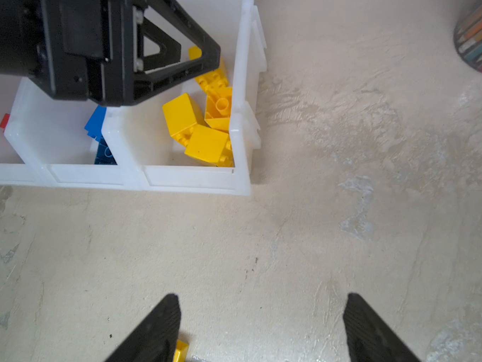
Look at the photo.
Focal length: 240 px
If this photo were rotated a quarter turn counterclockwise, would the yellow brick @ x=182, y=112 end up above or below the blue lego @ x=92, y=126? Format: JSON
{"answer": "above"}

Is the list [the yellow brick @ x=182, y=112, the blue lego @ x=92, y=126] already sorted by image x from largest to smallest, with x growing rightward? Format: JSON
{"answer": "yes"}

